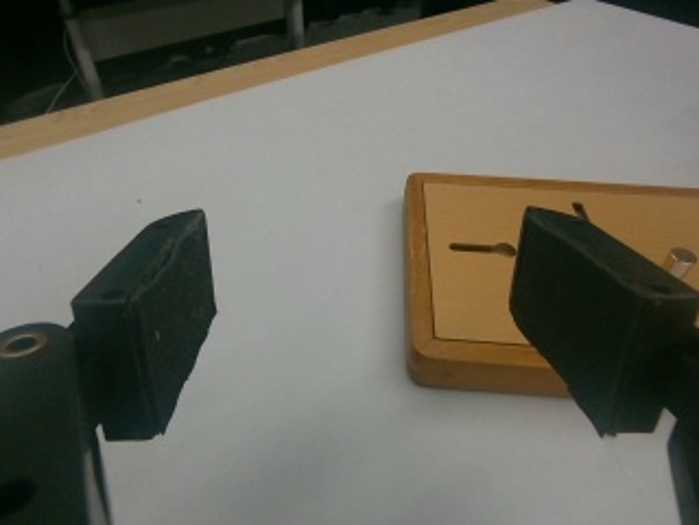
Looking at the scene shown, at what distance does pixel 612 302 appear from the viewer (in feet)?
0.264

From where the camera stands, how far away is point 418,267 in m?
0.209

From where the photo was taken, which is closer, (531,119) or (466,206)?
(466,206)

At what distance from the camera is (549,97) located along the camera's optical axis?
381 mm

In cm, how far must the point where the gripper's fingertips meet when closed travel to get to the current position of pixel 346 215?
15.8

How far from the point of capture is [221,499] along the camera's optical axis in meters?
0.153

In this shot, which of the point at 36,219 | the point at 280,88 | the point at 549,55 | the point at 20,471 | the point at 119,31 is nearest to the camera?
the point at 20,471

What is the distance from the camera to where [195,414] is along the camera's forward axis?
0.174 meters

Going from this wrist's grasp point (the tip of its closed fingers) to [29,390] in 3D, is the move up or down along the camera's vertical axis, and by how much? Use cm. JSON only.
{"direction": "down", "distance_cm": 2.1}

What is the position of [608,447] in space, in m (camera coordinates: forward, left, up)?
(0.173, -0.094, -0.067)

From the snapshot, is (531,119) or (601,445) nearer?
(601,445)

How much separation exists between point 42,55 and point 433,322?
1.837m

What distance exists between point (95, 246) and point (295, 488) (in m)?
0.163

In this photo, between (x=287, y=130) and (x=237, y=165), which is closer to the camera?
(x=237, y=165)

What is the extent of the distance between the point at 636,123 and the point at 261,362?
1.072 feet

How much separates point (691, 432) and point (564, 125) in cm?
31.9

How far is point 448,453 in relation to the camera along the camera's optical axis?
16.8 cm

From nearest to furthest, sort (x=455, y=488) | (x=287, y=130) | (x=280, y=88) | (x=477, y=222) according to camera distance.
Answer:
(x=455, y=488) < (x=477, y=222) < (x=287, y=130) < (x=280, y=88)

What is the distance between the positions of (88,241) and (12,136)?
0.479 ft

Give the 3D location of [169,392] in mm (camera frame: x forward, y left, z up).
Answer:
(82, 32, -23)

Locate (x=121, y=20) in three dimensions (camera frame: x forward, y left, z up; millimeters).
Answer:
(1452, 715, 756)

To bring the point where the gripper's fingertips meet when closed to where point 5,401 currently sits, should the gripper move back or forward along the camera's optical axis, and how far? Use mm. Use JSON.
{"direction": "back", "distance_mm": 50}

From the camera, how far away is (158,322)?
0.078 meters

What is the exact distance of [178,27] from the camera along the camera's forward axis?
5.260 feet

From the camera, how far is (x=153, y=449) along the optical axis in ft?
0.538

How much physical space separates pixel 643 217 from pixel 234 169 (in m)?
0.228

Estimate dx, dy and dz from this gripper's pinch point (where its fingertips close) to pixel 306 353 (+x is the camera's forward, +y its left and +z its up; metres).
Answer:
(0.089, 0.019, -0.042)
